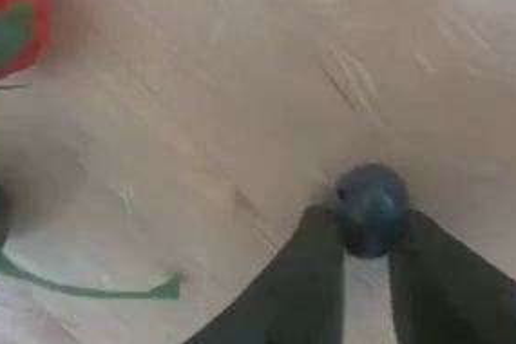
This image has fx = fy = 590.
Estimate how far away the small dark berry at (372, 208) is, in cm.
10.2
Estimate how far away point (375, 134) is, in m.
0.104
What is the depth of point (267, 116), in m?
0.104
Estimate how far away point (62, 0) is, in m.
0.102
